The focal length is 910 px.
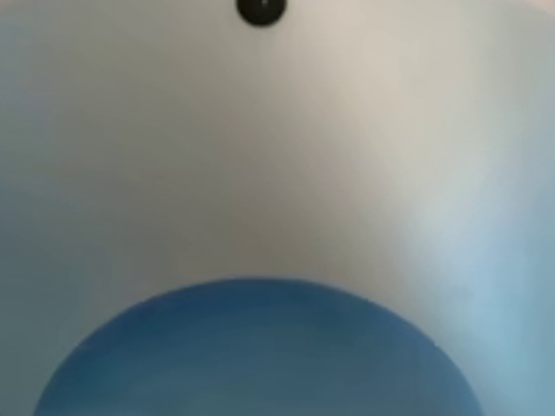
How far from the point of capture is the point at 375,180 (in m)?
0.07

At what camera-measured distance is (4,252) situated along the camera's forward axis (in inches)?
2.74

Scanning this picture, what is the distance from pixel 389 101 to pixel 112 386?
0.104 feet

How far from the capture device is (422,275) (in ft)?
0.23

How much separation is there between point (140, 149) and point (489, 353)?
1.27 inches

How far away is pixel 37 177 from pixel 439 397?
0.120ft

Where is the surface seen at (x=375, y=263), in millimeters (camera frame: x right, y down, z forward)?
(8, 4, 71)

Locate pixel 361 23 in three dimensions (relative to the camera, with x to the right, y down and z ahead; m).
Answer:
(0.006, -0.013, 0.065)

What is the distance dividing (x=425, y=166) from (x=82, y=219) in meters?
0.03

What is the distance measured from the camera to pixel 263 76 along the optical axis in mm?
66

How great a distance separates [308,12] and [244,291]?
21 millimetres

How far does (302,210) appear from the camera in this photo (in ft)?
0.23

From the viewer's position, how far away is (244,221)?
6.9cm

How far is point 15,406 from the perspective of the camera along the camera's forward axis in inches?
2.91

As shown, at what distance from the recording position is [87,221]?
0.226ft

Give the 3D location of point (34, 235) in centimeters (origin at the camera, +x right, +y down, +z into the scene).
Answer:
(-1.9, 0.2, 6.9)

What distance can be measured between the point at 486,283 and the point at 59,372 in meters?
0.04

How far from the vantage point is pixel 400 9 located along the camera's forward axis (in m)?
0.07
